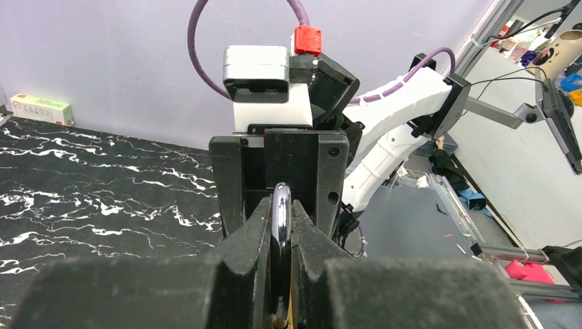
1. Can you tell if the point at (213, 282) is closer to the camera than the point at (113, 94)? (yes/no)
Yes.
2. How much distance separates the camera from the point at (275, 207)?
123 mm.
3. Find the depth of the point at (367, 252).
719 mm.
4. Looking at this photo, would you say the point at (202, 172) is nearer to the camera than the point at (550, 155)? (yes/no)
Yes.
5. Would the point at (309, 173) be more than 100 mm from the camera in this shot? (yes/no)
Yes.
